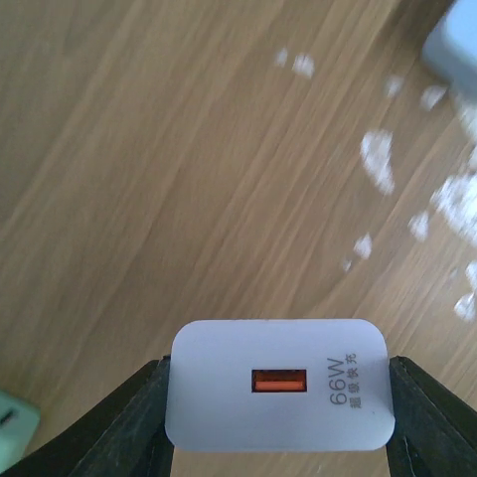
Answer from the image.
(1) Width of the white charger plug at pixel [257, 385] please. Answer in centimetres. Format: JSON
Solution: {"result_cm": 2.8}
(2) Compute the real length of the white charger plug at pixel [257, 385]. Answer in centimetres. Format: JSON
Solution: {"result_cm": 4.9}
